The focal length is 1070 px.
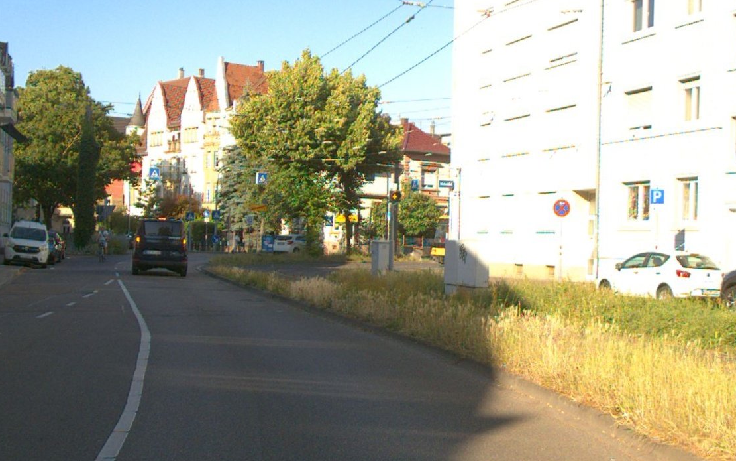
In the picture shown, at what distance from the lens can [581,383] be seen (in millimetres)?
9493

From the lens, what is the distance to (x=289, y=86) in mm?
63122

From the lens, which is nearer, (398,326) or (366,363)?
(366,363)

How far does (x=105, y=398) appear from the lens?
10200 millimetres

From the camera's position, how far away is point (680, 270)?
2627cm

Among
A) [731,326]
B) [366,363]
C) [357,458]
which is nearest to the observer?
[357,458]

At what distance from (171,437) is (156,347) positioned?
6698mm

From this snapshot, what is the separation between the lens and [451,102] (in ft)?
161

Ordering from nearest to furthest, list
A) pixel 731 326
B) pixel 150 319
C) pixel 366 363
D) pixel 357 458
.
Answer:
pixel 357 458 → pixel 366 363 → pixel 731 326 → pixel 150 319

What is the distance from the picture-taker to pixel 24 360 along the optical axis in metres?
13.3

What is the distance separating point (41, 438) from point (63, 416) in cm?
99

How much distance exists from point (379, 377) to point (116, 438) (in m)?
3.84

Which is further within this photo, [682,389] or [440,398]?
[440,398]

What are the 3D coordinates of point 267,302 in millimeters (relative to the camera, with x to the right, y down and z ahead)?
(-2370, 1629, 25423)

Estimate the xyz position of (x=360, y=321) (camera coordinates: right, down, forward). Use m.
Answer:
(-0.12, 1.47, 18.20)

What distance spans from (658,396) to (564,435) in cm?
78

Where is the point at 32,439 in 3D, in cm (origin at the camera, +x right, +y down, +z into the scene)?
(-255, 151, 813)

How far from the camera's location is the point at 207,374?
39.1 feet

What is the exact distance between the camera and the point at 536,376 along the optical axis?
10.6m

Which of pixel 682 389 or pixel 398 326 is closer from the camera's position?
pixel 682 389

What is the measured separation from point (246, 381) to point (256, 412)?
6.56 feet

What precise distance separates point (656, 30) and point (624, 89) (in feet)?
7.82

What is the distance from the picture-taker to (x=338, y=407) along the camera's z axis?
377 inches
